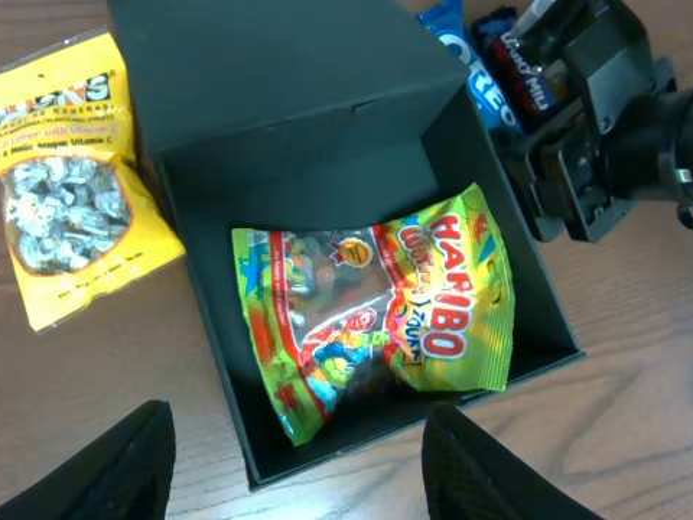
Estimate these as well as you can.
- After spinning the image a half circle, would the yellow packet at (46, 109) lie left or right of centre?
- right
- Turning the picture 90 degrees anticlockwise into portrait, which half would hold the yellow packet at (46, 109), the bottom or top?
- bottom
